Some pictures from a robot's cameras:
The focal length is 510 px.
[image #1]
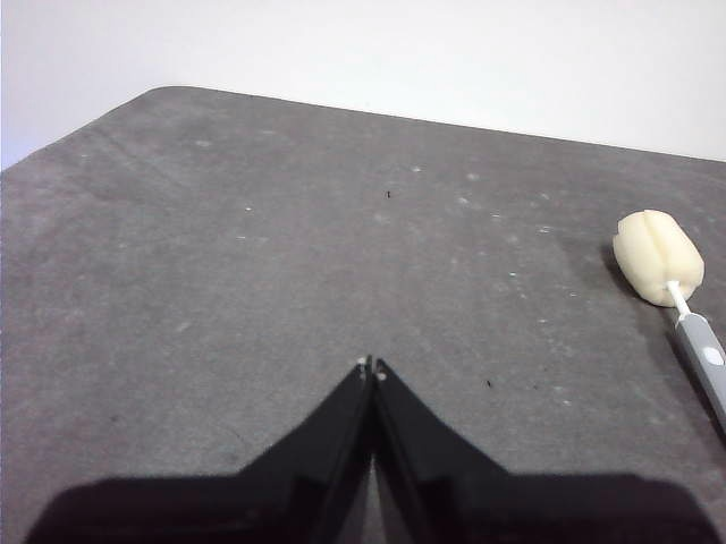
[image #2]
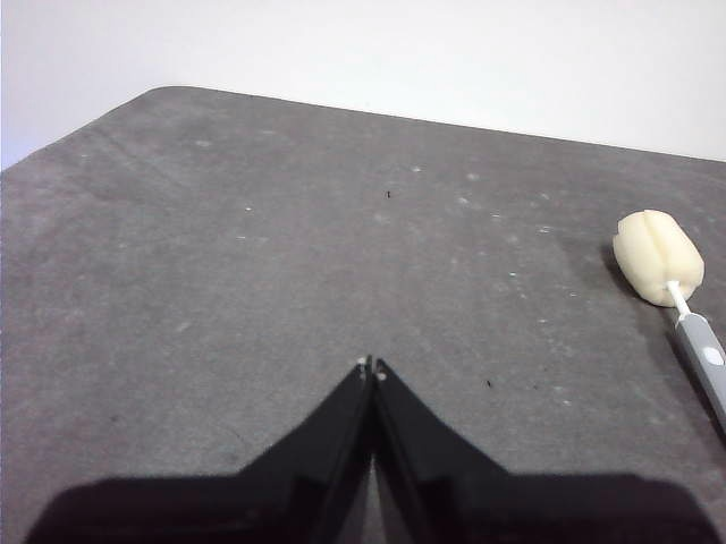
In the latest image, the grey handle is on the right.
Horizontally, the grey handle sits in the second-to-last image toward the right.
